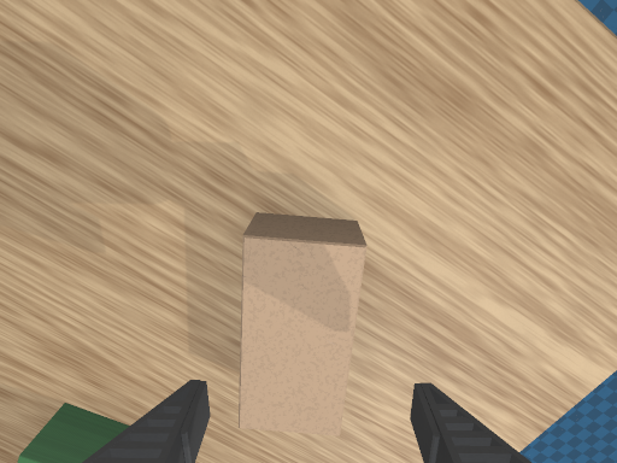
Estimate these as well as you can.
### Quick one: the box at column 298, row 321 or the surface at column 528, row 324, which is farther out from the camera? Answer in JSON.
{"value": "surface at column 528, row 324"}

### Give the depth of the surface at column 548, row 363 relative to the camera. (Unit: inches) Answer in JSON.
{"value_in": 7.9}

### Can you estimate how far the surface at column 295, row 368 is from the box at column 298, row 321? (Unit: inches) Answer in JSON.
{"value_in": 1.0}

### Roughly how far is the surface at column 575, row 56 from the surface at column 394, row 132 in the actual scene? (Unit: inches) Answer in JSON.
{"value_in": 3.2}

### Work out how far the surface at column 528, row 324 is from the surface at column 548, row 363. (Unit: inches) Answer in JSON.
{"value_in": 1.2}

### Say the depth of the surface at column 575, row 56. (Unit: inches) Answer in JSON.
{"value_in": 6.0}

